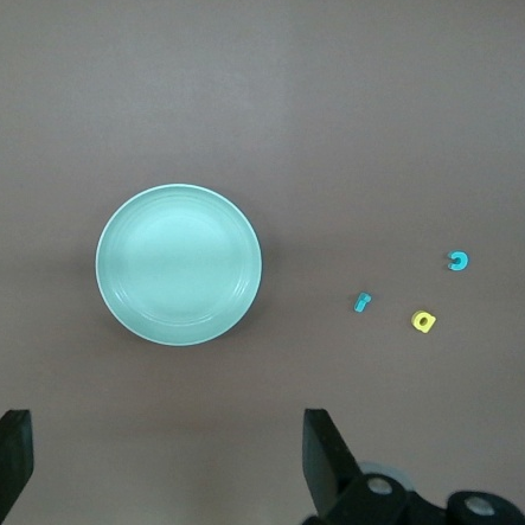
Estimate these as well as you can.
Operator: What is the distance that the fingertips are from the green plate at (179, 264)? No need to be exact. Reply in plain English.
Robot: Distance is 41 centimeters.
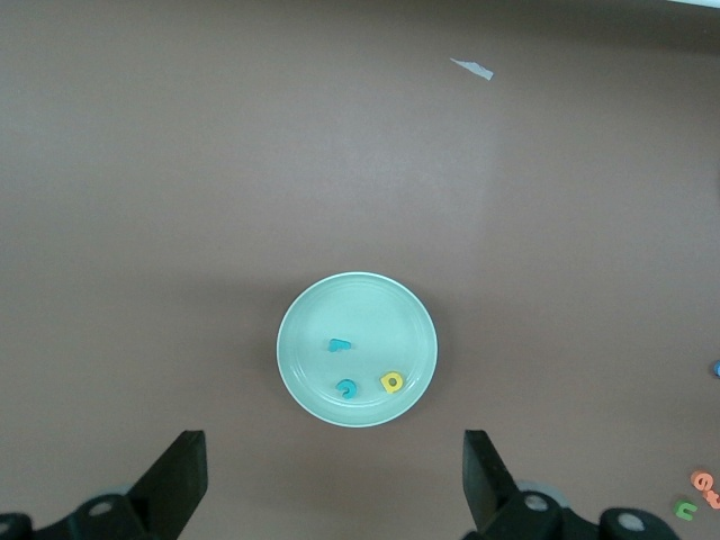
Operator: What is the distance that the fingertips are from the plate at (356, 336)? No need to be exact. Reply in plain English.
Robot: Distance is 40 centimeters.
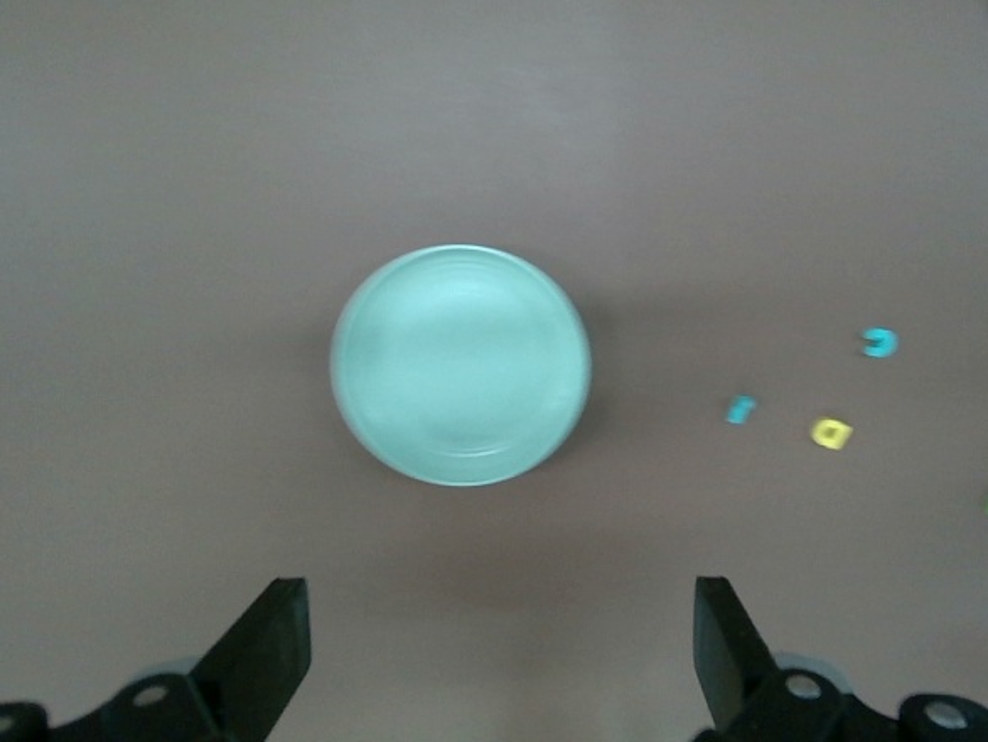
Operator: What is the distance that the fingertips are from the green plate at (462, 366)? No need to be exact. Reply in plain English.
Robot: Distance is 38 centimeters.
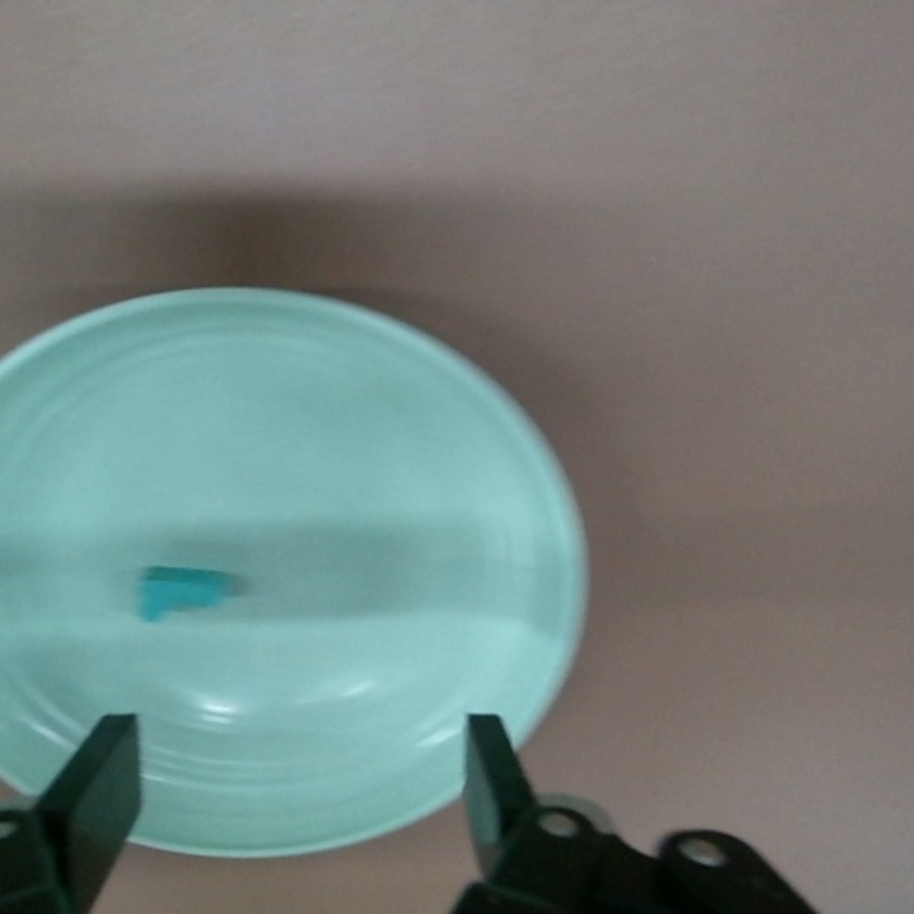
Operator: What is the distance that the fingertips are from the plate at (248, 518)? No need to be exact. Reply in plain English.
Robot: Distance is 8 centimeters.
